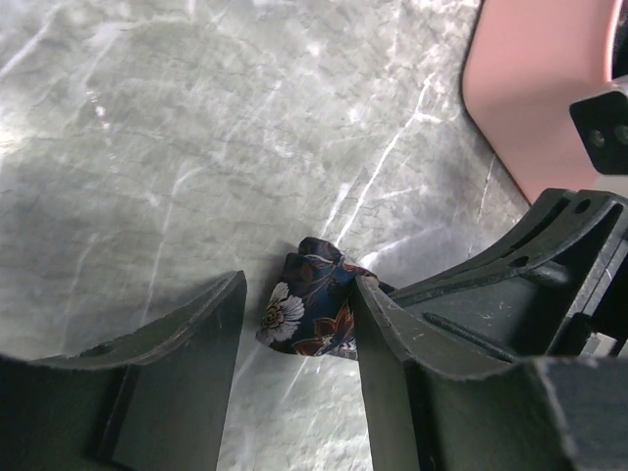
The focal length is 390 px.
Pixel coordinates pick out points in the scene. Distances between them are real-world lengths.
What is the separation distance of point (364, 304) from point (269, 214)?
0.062m

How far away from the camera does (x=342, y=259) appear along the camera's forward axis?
157mm

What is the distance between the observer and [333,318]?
149 millimetres

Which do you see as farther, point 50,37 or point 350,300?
point 350,300

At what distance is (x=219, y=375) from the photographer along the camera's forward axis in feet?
0.368

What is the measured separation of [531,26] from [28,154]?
26.0cm

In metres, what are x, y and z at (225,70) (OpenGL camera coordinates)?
(-0.032, 0.062, -0.142)

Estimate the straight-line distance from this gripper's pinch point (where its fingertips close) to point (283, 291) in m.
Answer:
0.006

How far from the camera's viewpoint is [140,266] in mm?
128

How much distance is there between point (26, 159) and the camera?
0.104m

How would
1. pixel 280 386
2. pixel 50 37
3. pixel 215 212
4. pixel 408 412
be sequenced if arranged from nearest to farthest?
1. pixel 408 412
2. pixel 50 37
3. pixel 215 212
4. pixel 280 386

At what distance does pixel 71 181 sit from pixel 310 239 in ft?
0.272

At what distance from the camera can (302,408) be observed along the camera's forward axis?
0.610ft

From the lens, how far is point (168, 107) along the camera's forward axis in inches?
5.08

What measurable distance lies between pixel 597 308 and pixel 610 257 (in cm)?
2.1

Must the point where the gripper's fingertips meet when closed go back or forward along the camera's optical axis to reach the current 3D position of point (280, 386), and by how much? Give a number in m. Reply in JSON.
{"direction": "forward", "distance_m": 0.026}

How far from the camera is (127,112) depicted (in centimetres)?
12.0

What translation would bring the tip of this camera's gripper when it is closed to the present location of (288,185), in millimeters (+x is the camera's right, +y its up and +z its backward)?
(-4, 40, -18)

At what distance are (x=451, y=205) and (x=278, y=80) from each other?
0.160 meters

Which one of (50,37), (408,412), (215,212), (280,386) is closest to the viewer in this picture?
(408,412)

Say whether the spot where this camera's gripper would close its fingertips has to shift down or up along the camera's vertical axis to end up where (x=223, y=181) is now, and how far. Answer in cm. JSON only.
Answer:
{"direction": "up", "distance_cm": 3.9}

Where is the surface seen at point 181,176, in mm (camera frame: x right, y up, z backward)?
(-46, 22, -134)

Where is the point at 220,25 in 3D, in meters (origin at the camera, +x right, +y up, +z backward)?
(-0.034, 0.078, -0.139)

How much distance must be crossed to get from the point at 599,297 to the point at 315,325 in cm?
11.2

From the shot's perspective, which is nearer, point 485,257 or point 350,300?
point 350,300

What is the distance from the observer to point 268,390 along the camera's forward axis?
0.170 m

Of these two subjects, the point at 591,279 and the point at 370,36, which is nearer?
the point at 591,279
